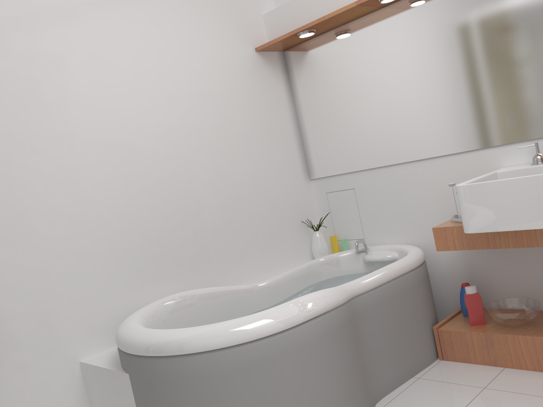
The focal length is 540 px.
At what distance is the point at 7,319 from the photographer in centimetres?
229

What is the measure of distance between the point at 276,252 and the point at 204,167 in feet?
2.44

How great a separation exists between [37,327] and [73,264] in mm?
319

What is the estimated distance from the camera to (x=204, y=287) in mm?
3019

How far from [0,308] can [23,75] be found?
104cm

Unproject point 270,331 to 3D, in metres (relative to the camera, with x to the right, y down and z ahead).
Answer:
(0.00, 0.46, 1.98)

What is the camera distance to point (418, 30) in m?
2.99

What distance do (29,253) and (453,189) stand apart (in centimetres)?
220

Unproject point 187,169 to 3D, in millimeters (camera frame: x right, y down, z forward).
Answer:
(-469, -190, 3022)

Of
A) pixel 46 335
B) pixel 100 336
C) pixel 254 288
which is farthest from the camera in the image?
pixel 254 288

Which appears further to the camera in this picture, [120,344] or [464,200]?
[464,200]

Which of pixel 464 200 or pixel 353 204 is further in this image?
pixel 353 204

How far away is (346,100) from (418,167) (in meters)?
0.62

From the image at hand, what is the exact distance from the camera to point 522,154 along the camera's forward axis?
2.74 meters

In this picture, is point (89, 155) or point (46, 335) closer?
point (46, 335)

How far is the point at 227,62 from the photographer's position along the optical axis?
3316 millimetres

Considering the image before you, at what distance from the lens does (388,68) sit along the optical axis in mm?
3154

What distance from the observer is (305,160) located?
3717mm

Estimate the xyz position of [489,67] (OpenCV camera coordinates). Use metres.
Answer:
(1.09, -0.68, 2.77)

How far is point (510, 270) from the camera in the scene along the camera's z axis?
2901 mm

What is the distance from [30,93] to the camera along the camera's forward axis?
2456 millimetres

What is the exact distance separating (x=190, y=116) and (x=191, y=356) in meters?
1.54

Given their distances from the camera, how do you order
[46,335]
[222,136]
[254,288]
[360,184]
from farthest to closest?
[360,184] > [222,136] > [254,288] > [46,335]
